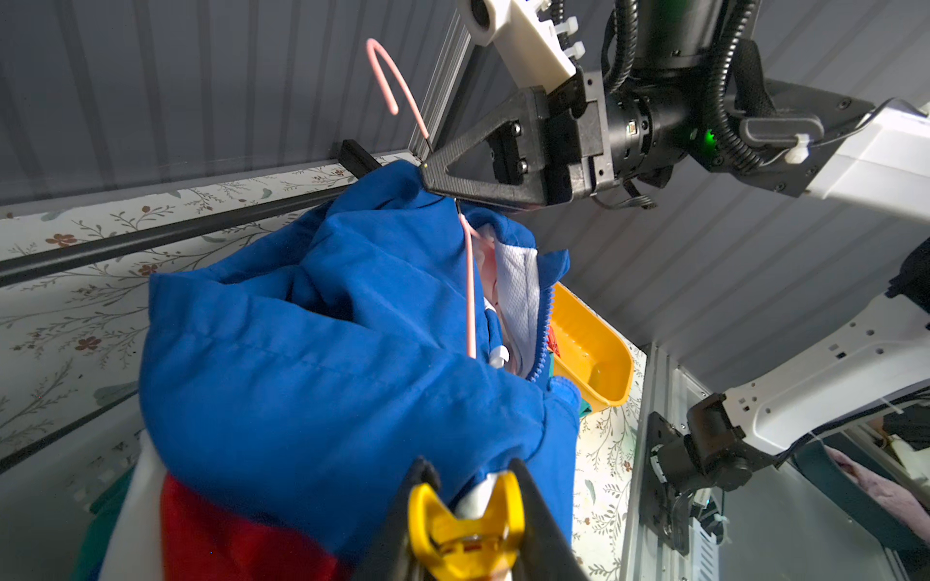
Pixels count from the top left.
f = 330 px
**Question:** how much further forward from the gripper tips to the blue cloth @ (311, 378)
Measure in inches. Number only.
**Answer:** 1.4

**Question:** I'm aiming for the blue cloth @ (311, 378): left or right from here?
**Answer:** left

